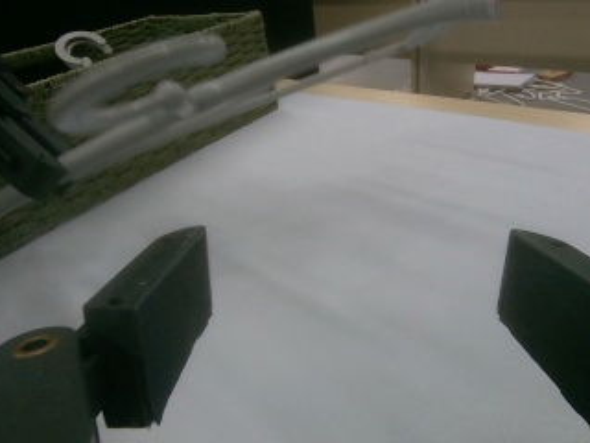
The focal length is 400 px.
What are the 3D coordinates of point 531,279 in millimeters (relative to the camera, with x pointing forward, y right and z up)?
(88, 54, -13)

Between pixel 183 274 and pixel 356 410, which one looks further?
pixel 356 410

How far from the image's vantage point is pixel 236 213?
13.88 inches

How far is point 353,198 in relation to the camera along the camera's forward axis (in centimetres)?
34.0

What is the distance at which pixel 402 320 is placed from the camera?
0.758 ft

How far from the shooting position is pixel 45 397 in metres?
0.05

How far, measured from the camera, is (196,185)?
15.95 inches

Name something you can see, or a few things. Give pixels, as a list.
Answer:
- basket (111, 56)
- raised hanger (233, 74)

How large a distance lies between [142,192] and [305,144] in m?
0.17

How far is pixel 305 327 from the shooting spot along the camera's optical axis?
9.45 inches

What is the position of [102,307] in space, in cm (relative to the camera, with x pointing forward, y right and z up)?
(6.7, -3.1, -1.4)

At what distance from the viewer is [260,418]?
199mm

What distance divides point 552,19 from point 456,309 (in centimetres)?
161.8

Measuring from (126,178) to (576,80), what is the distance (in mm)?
2330

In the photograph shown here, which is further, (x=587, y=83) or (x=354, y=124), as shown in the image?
(x=587, y=83)

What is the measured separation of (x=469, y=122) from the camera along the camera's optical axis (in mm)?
420

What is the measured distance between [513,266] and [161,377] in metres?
0.08

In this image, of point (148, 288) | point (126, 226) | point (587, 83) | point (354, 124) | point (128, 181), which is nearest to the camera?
point (148, 288)
